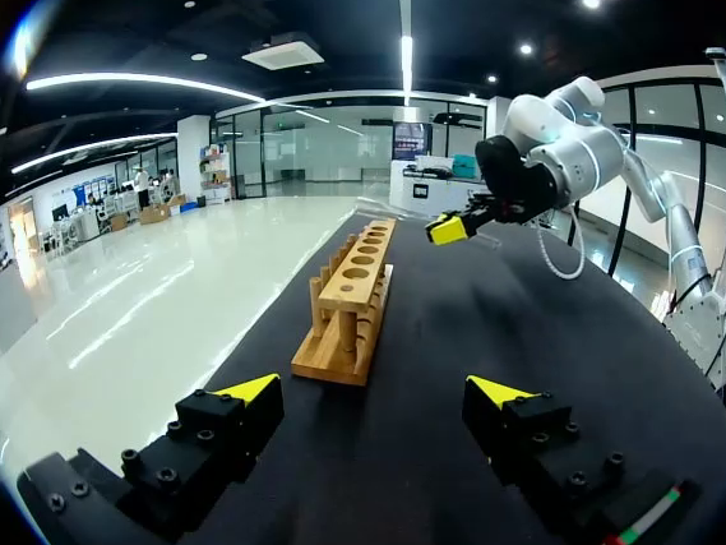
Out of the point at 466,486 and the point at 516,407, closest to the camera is the point at 516,407.
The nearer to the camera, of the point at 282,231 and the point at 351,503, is the point at 351,503.
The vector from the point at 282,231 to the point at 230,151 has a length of 3.75 m.
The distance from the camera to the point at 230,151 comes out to 5.66 m.
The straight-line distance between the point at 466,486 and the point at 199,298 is 2.55 m.
